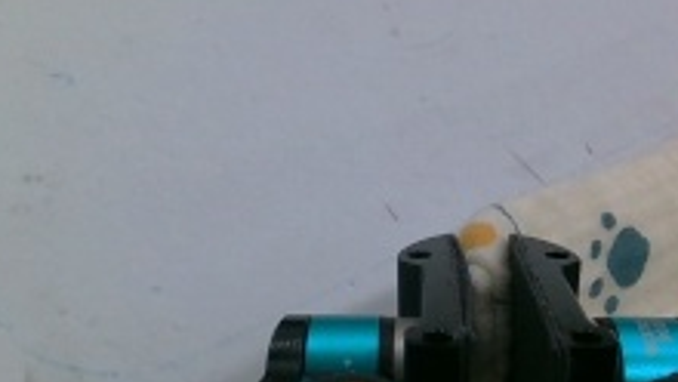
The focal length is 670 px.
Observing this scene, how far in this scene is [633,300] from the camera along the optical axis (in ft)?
0.404

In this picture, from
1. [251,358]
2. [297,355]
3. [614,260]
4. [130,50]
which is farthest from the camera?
[130,50]

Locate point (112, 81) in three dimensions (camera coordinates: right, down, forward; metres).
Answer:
(-0.061, -0.029, 0.195)

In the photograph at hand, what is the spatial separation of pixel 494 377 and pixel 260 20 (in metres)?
0.152

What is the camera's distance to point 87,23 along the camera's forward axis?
0.209m

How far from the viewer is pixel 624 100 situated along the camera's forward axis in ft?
0.683

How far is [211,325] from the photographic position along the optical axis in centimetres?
15.1

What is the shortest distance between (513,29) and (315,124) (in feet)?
0.267

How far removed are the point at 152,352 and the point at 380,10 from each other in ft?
0.438

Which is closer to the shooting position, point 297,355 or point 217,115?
point 297,355

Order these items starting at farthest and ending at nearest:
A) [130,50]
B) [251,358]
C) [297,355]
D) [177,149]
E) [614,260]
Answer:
1. [130,50]
2. [177,149]
3. [251,358]
4. [614,260]
5. [297,355]

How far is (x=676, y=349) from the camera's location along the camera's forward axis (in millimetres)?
75

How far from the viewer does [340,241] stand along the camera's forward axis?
0.547ft

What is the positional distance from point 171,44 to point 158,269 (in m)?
0.077

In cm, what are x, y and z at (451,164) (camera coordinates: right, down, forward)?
(3.1, -0.7, 18.5)

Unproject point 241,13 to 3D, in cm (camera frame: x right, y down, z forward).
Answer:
(-2.9, -5.4, 21.8)

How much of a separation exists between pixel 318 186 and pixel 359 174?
0.038 feet

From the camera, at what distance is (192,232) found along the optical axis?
0.166 metres

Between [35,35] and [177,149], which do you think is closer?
[177,149]

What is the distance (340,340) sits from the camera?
8.3 centimetres

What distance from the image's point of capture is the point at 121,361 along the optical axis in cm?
14.4

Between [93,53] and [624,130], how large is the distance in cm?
15.7

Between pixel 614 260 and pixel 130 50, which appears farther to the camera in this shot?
pixel 130 50
